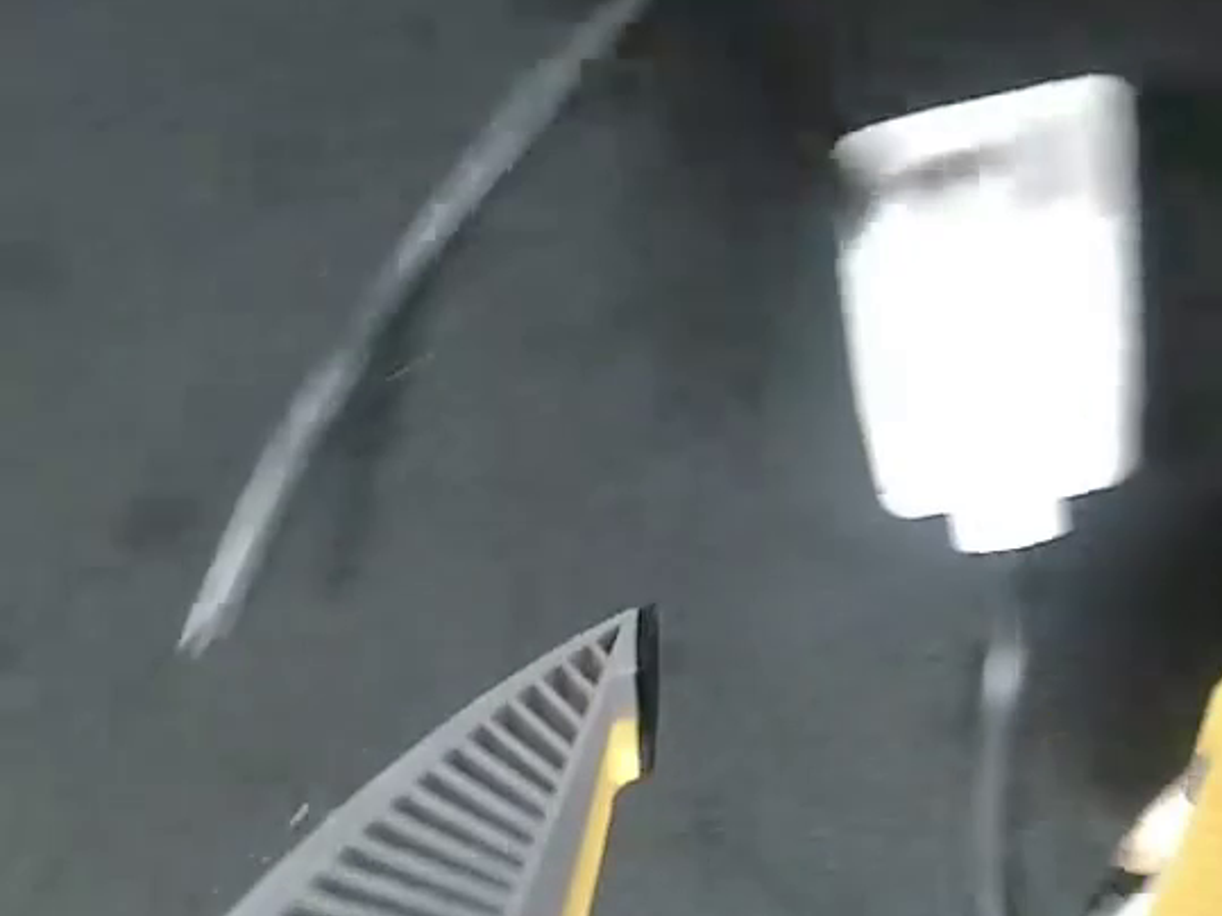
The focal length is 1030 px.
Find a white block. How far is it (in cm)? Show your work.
Position in the image: (987, 316)
Edge pixels: (985, 98), (996, 552)
Apparent span = √((996 - 985)² + (552 - 98)²) = 454 px
Real span ≈ 6.3 cm
Depth = focal length · real span / apparent span = 1030 · 6.3 / 454 = 14.3 cm
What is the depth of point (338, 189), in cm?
15.5
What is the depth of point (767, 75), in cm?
13.9
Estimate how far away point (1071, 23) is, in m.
0.130
